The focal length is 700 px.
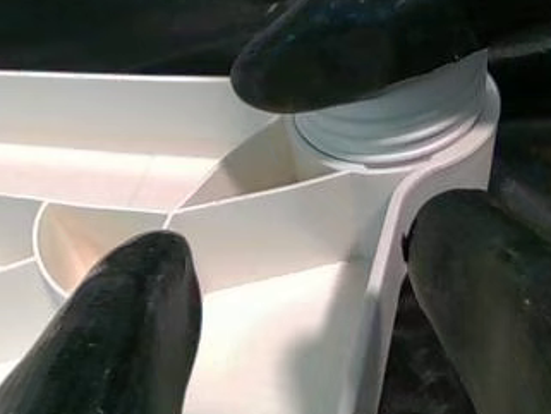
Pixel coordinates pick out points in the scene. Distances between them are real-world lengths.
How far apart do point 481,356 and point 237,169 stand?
0.10 metres

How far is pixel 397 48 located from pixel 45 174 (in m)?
0.14

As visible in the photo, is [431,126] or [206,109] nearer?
[431,126]

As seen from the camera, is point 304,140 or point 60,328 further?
point 304,140

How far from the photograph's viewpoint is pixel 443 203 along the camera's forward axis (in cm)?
10.8

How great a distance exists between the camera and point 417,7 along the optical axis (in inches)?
4.69

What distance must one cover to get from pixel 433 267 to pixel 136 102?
0.431 feet

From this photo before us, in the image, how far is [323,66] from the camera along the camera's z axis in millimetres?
130

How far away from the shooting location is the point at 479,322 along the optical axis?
0.08m

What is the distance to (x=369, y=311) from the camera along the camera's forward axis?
5.08 inches

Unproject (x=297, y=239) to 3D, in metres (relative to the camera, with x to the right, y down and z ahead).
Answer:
(0.005, 0.007, 0.161)

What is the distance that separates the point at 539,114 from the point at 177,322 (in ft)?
0.47

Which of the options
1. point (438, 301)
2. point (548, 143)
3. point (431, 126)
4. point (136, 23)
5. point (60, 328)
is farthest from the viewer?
point (136, 23)

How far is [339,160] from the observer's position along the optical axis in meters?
0.16

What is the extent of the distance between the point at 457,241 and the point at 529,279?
0.72 inches

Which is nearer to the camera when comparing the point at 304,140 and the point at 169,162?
the point at 304,140

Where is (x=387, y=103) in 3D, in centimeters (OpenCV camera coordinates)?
(2.3, -2.1, 14.2)

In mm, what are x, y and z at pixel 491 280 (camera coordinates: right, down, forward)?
(24, 8, 79)

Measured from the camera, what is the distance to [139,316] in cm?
7.3

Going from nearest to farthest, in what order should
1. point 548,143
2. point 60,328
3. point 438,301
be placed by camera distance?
1. point 60,328
2. point 438,301
3. point 548,143

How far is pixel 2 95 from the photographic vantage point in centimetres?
22.2

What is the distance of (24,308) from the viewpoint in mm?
161

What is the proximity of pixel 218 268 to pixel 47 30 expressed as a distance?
0.17m
